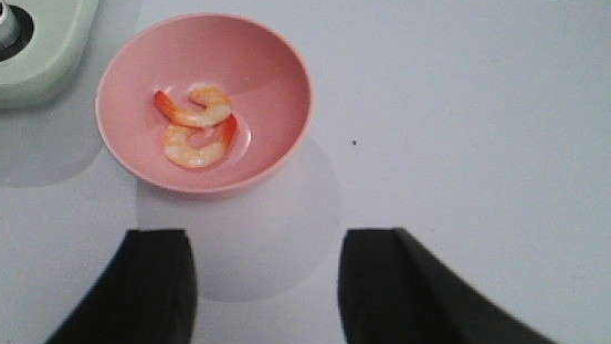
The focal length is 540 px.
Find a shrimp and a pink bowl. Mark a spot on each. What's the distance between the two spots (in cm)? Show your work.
Shrimp: pixel (185, 155), depth ≈ 36.7 cm
Pink bowl: pixel (229, 52), depth ≈ 38.3 cm
Offset in the image plane ≈ 7.7 cm
Depth offset = 38.3 − 36.7 = 1.6 cm
Straight-line distance = √(offset in the image plane² + depth offset²) = √(7.7² + 1.6²) = 7.9 cm
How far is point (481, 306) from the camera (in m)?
0.083
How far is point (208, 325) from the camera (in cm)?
32.2
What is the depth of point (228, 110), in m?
0.377
